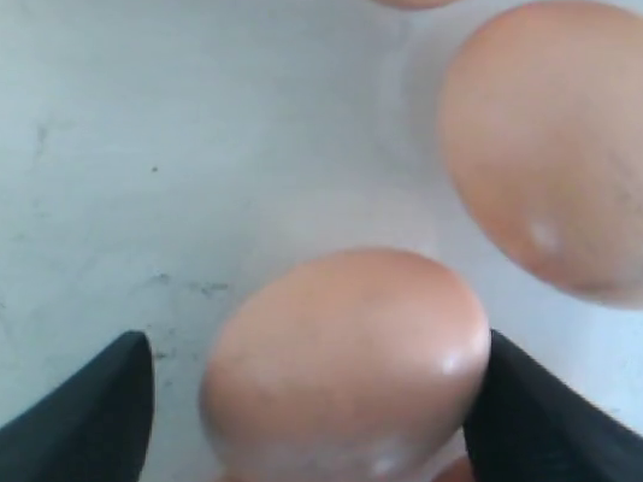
viewer distance to the point at column 408, row 233 (m):
0.14
the point at column 172, row 268 depth value (m):
0.14
the point at column 40, row 370 depth value (m):
0.15
the point at column 600, row 427 camera depth (m):
0.08
the point at column 400, row 118 depth (from camera) (m):
0.13
